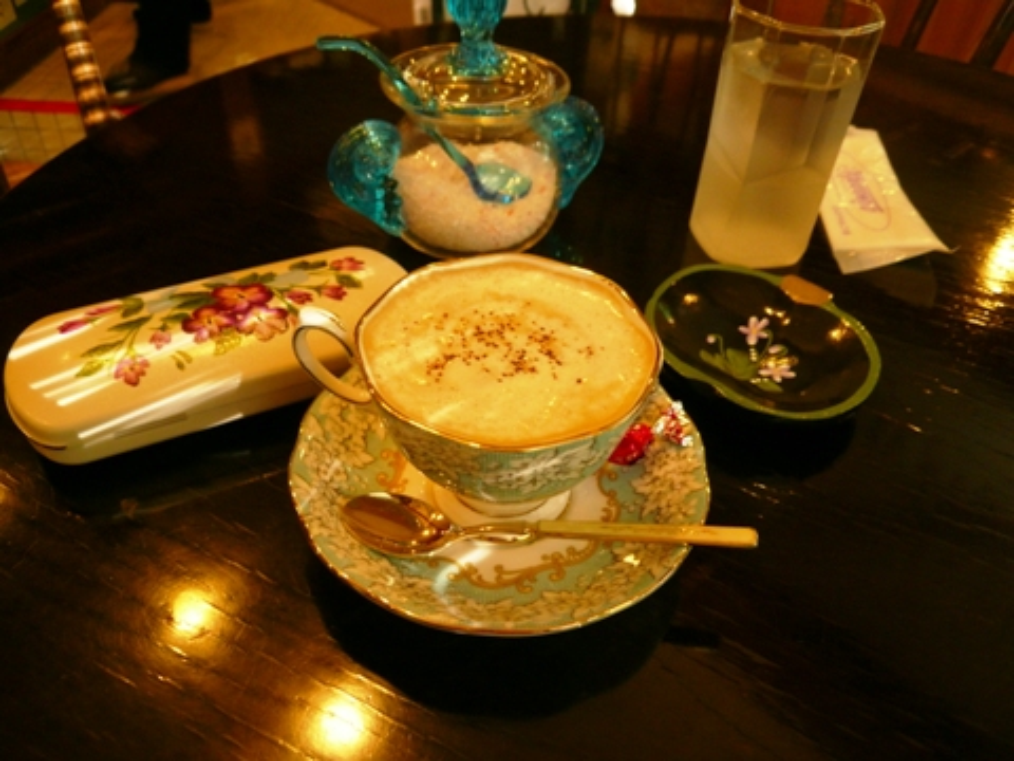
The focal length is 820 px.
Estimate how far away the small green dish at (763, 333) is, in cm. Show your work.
Opposite edges: (658, 285), (867, 397)
Real span: about 10.2 cm
Span in the image = sqrt((867 - 658)^2 + (397 - 285)^2) = 237 px
Distance = focal length * real span / span in the image = 820 * 10.2 / 237 = 35.3 cm
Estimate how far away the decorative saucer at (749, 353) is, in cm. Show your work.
Opposite edges: (657, 286), (867, 398)
Real span: about 10.2 cm
Span in the image = sqrt((867 - 657)^2 + (398 - 286)^2) = 238 px
Distance = focal length * real span / span in the image = 820 * 10.2 / 238 = 35.1 cm
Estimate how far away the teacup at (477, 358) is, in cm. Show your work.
Opposite edges: (293, 351), (660, 351)
Real span: about 12.5 cm
Span in the image = 660 - 293 = 367 px
Distance = focal length * real span / span in the image = 820 * 12.5 / 367 = 27.9 cm
